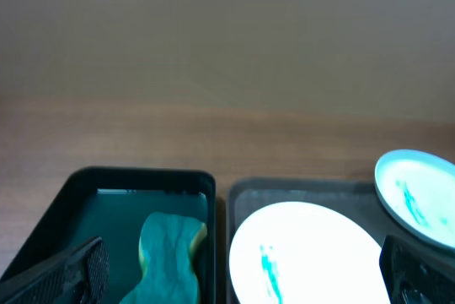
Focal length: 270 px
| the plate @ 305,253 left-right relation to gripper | right |
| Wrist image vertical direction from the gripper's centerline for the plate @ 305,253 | down |
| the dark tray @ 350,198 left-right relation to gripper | right |
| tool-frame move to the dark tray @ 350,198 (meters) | 0.163 right, 0.174 down and 0.276 forward |
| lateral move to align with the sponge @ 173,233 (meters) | 0.076 left |
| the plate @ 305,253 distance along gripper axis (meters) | 0.171 |
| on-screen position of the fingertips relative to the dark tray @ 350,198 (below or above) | below |
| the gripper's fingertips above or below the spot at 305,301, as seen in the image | above |
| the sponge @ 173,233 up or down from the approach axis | down |
